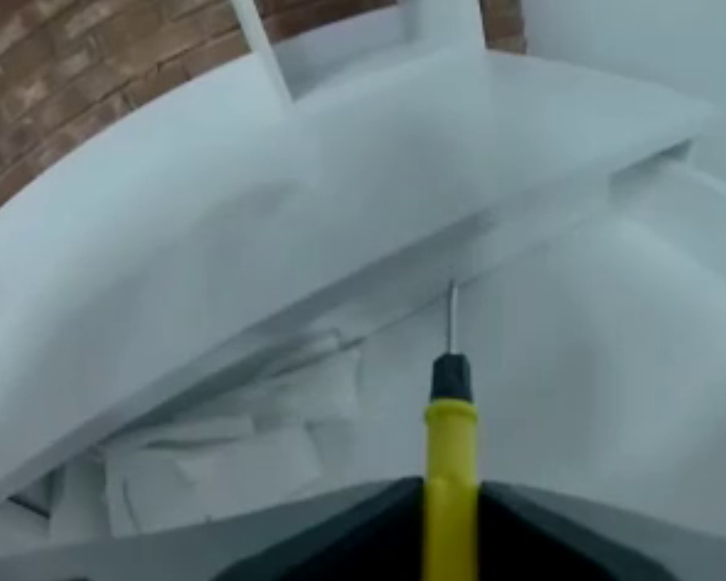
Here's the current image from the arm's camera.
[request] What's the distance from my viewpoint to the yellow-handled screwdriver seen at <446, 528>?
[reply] Estimated at 9.2 centimeters.
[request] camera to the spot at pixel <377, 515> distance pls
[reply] About 8.3 centimeters.
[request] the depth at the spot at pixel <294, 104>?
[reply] 45.8 centimeters from the camera.
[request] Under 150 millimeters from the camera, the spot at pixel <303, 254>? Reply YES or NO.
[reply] NO
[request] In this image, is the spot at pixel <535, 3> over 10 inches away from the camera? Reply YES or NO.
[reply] YES
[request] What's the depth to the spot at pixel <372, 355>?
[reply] 28.9 centimeters or so.
